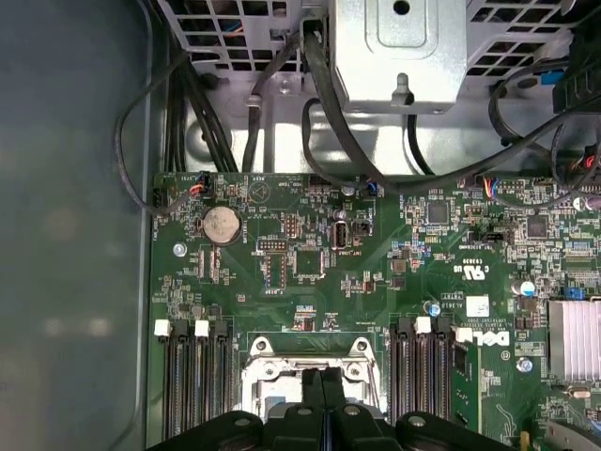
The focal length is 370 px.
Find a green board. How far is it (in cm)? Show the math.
Location: (310, 282)
Edges: (150, 294), (548, 318)
Span in the image = √((548 − 150)² + (318 − 294)²) = 399 px
Physical span ≈ 22.7 cm
Depth = focal length × physical span ÷ span in the image = 370 × 22.7 ÷ 399 = 21.1 cm
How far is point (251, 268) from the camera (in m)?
0.21
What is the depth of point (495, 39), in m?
0.19
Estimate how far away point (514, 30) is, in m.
0.18
